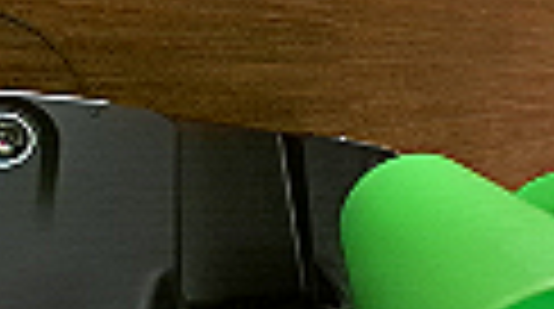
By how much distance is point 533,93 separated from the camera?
4.802 ft

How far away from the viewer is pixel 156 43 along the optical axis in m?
0.820

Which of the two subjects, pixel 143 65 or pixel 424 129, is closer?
pixel 143 65

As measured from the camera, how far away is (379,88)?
1.093m

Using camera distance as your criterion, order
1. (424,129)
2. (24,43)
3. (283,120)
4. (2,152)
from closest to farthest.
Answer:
1. (2,152)
2. (24,43)
3. (283,120)
4. (424,129)

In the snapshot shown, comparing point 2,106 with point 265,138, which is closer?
point 2,106

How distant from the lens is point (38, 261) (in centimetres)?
41.0

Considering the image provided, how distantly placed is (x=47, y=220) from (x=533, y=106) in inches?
61.26

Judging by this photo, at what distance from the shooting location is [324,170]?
61.5 centimetres

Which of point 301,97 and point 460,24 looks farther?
point 460,24

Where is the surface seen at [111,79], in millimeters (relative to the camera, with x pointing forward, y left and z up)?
(768, 302, 137)

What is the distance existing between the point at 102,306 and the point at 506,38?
4.998 ft

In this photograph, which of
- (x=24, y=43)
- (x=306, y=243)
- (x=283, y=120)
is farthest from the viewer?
(x=283, y=120)

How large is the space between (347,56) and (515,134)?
2.375 feet

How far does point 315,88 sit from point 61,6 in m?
0.545

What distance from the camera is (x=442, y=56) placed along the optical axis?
1.234 meters

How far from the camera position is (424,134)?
45.28 inches

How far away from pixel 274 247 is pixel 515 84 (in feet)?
4.068

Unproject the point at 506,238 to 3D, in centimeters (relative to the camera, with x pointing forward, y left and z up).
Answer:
(13.8, -7.9, -2.9)

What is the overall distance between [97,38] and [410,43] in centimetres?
82.8

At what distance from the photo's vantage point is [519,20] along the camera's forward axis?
149.8 cm

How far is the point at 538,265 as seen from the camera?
12.1 centimetres

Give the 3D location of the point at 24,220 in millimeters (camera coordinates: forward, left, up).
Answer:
(412, 244, -64)
